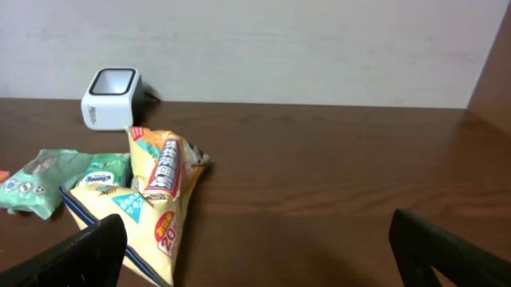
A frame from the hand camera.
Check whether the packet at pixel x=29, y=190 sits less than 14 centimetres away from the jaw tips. no
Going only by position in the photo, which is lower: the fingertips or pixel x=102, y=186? the fingertips
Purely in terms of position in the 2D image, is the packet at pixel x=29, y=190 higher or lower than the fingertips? higher
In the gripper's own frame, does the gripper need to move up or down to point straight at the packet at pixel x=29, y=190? down
